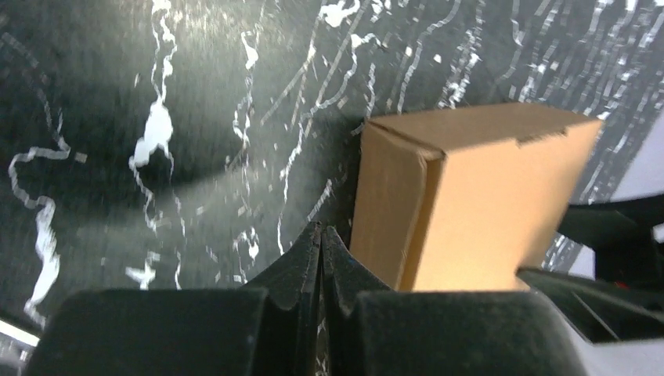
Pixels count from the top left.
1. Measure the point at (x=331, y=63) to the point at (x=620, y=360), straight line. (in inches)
30.1 inches.
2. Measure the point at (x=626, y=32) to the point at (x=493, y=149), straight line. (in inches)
12.2 inches.
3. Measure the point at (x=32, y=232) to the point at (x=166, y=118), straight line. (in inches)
2.6 inches.
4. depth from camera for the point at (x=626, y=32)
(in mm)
344 millimeters.
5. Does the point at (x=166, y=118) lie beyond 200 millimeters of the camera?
No.
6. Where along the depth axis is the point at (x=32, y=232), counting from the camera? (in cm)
13.0 centimeters.
